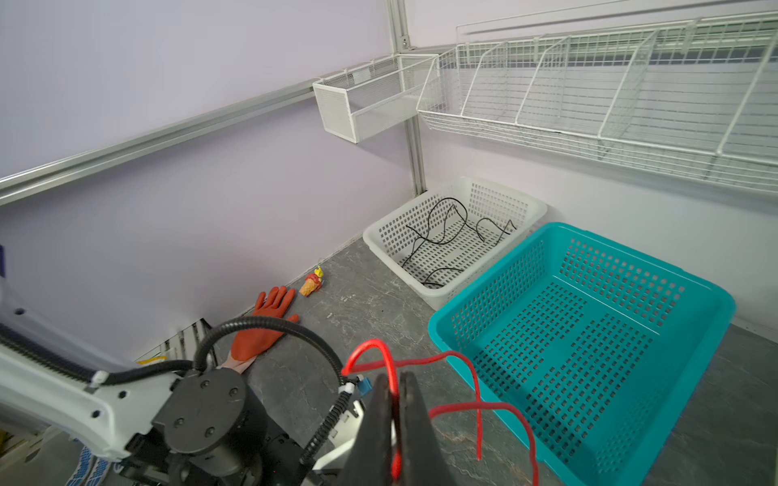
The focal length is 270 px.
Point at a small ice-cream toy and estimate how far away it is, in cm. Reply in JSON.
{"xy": [312, 286], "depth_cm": 65.6}
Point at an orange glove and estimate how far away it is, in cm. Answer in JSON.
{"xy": [252, 341], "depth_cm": 57.1}
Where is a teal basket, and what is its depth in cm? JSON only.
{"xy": [587, 329], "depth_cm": 47.5}
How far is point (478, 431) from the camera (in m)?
0.373
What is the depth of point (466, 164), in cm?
77.6
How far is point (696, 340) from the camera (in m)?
0.343
